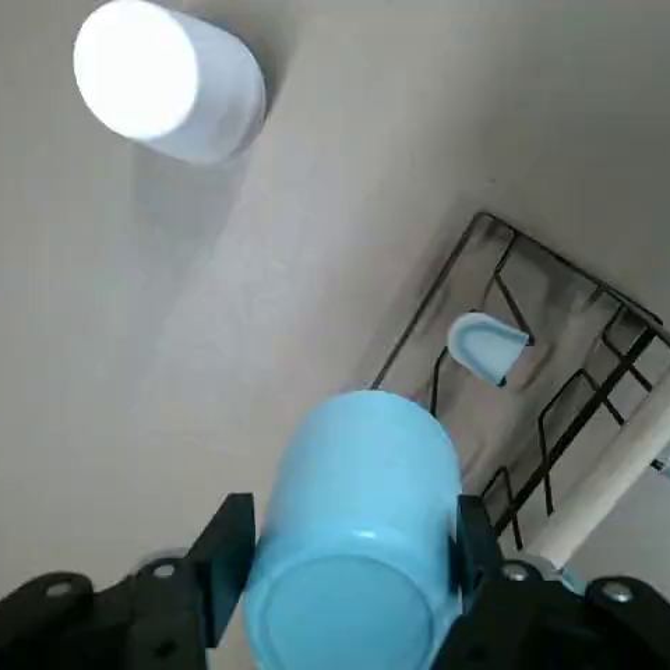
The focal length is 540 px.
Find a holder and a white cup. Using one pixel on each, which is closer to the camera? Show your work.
Holder: at (574, 405), depth ≈ 35.4 cm
White cup: at (166, 83), depth ≈ 23.6 cm
Compare the depths: 23.6 < 35.4
Closer: white cup
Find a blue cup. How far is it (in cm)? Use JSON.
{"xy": [351, 560], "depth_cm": 12.4}
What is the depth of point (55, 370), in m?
0.366
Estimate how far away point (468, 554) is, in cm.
12.1
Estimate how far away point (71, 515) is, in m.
0.399
